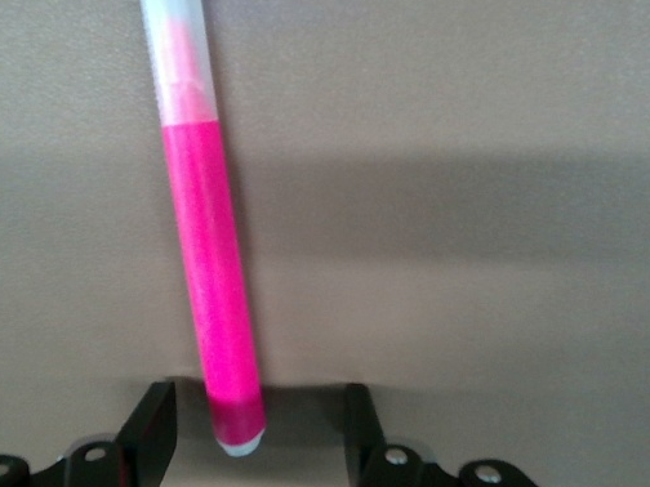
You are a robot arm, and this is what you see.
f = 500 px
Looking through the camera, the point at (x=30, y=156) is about 14cm away.
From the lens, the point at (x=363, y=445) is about 12cm away.
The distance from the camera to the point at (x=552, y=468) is 16cm.
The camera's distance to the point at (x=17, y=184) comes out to 14cm.
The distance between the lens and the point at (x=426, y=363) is 15cm.
